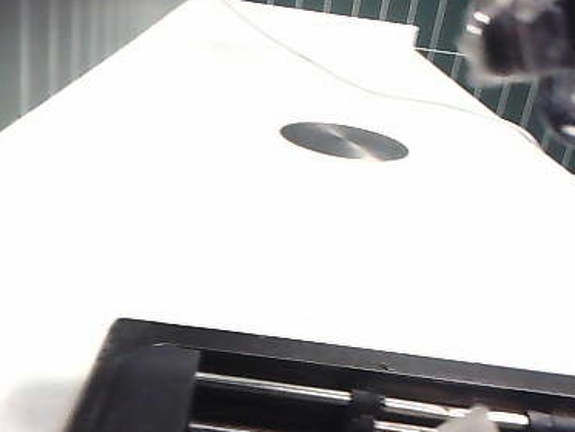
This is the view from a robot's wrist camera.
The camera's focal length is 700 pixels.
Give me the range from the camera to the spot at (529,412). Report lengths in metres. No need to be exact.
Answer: 0.39 metres
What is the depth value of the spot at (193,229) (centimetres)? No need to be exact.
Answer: 56 centimetres
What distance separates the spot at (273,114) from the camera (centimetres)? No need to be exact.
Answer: 96 centimetres
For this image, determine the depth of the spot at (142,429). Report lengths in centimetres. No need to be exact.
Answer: 31 centimetres
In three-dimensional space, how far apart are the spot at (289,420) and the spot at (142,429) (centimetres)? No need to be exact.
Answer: 10 centimetres
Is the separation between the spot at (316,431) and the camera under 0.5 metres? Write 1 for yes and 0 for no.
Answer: 1
